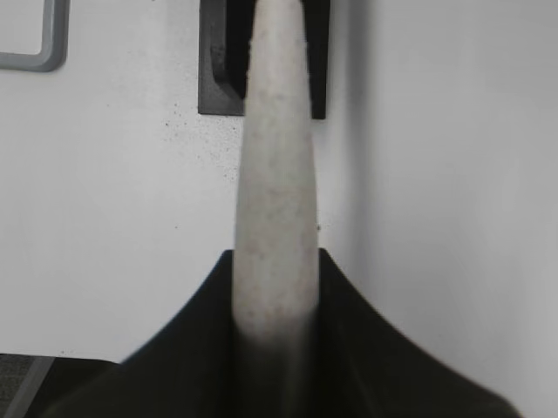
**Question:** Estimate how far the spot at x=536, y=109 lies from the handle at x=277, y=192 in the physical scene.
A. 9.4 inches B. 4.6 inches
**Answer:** A.

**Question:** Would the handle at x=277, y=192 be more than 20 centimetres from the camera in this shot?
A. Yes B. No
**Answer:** B.

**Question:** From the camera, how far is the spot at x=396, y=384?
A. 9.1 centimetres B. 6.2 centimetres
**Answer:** B.

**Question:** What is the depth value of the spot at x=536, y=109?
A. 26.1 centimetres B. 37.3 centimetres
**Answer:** A.

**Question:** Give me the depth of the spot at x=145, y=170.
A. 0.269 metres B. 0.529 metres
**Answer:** A.

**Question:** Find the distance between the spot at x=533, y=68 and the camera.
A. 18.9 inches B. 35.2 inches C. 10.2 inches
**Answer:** C.

